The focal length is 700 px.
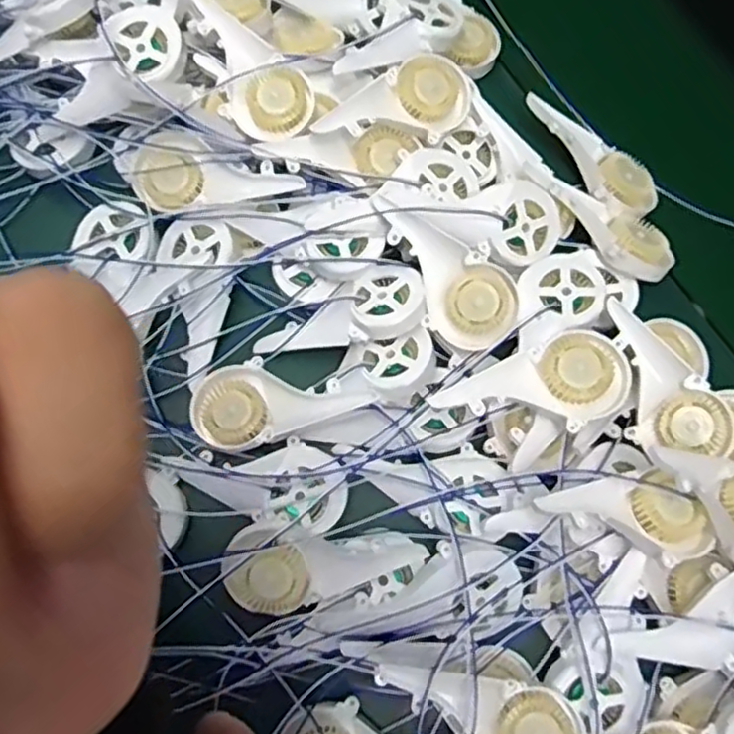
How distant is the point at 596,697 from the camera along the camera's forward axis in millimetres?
312

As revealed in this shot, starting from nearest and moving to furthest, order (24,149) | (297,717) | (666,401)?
(297,717) → (666,401) → (24,149)

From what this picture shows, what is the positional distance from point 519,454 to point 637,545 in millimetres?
66

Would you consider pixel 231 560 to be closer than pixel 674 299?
Yes

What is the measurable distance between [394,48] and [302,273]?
13.8 centimetres

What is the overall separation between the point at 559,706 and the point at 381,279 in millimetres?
218

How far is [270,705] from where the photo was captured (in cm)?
32.9

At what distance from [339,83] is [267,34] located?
0.050 m

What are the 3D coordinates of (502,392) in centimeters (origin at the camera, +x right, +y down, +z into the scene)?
(6.4, 1.2, 33.0)

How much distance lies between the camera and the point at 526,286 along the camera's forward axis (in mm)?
359

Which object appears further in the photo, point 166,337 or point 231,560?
point 166,337

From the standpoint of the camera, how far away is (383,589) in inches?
12.95

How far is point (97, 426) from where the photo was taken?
71mm

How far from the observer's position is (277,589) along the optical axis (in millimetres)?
329

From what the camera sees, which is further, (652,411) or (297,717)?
(652,411)

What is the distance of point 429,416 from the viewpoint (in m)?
0.350

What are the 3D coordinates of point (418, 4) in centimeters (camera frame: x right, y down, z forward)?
(2.9, -20.9, 40.0)

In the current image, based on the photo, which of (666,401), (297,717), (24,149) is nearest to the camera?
(297,717)

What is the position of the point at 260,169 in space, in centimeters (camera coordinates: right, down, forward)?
(-5.6, -10.4, 36.6)

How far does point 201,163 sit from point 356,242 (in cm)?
9.3

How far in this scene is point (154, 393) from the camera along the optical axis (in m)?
0.360

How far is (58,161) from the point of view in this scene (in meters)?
0.387

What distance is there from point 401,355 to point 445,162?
109 mm
